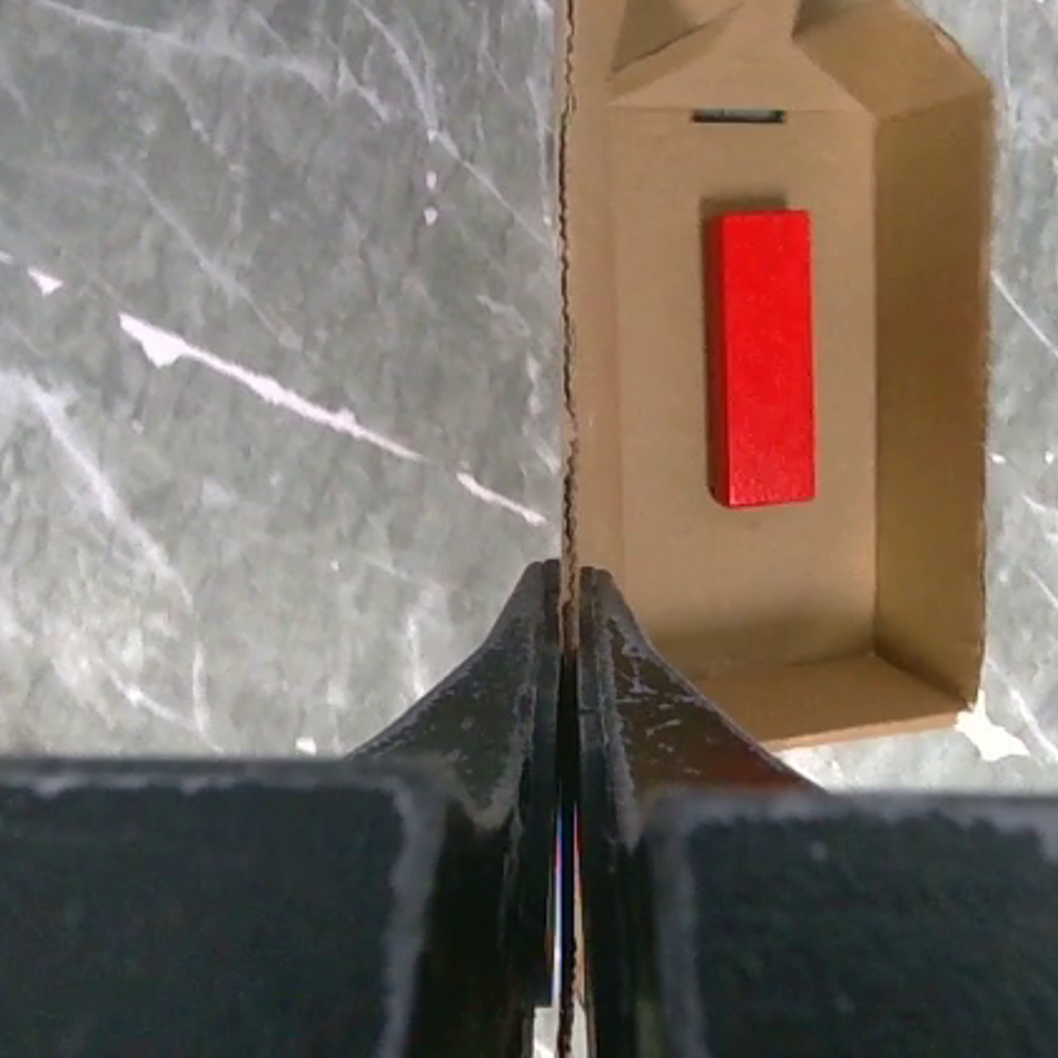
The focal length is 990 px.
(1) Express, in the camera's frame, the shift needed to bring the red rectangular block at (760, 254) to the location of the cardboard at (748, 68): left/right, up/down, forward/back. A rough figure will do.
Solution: 0 cm to the left / 6 cm up / 0 cm forward
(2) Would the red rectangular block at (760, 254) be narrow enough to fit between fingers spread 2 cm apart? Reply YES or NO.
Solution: NO
